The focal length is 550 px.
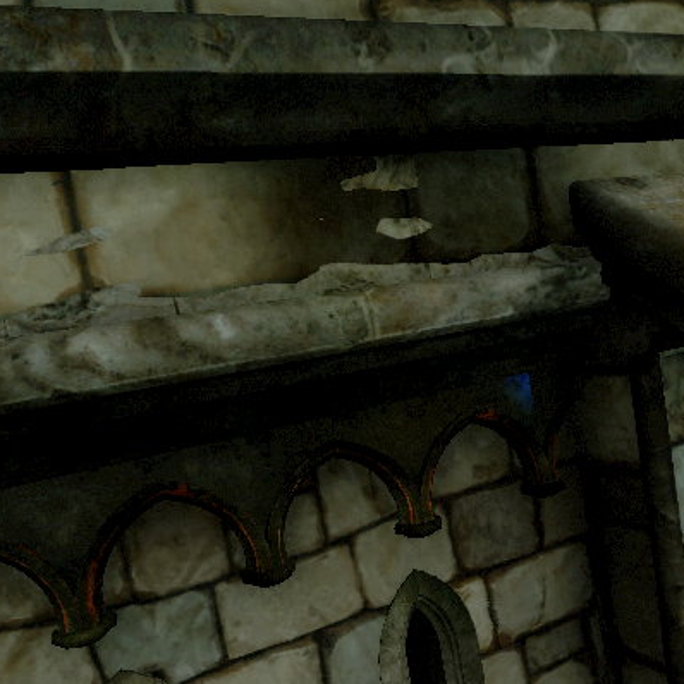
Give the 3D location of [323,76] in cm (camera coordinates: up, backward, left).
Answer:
(65, -145, 5)

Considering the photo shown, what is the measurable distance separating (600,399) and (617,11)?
1335 millimetres

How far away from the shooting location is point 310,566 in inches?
65.9

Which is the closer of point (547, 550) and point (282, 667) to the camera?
point (282, 667)

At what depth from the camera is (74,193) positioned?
132 centimetres

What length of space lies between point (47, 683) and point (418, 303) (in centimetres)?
147

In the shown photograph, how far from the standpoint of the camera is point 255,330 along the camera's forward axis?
4.66ft

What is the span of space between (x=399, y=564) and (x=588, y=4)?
1.98 metres

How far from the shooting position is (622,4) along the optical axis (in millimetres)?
2100

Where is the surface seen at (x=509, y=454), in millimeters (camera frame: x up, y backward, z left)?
(-423, -2012, -606)

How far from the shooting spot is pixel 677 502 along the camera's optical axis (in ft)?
6.16

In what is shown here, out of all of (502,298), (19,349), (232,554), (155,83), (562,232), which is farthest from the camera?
(562,232)

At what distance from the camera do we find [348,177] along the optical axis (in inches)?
63.6

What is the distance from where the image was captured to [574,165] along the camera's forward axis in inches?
76.7

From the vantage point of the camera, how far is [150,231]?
54.2 inches

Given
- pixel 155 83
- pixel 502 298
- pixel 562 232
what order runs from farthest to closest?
pixel 562 232 → pixel 502 298 → pixel 155 83

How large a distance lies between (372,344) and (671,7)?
1.73m

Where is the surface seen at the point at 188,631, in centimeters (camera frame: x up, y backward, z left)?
(-86, -151, 45)

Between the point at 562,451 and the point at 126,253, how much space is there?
66.4 inches

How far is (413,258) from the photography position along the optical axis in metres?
1.67

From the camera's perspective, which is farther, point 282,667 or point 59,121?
point 282,667

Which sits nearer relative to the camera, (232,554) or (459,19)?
(232,554)

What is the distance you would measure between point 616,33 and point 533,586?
186cm
